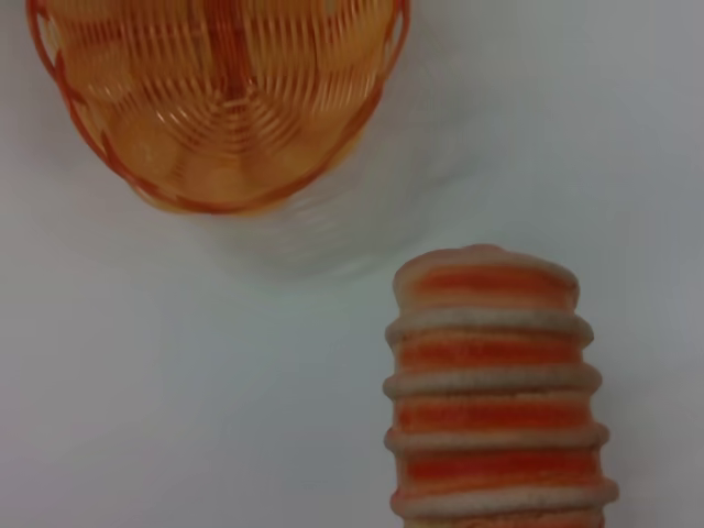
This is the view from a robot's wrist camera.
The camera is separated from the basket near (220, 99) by 0.257 meters.
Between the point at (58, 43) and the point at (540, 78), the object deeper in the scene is the point at (540, 78).
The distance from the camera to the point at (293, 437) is 0.255 meters.
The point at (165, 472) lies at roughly 0.248 meters from the camera.
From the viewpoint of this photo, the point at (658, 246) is 0.282 meters away.
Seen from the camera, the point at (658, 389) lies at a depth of 0.273 meters.
